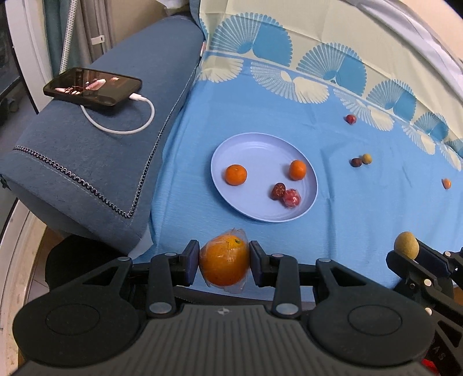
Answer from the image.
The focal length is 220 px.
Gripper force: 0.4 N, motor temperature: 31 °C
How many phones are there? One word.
One
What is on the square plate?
The plate is round; it holds small orange and dark red items.
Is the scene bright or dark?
Bright and clearly lit.
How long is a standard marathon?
A standard marathon is about 42.2 kilometres long.
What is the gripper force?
The gripper force is 0.4 N.
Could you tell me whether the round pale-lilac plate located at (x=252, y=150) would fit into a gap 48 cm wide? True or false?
True.
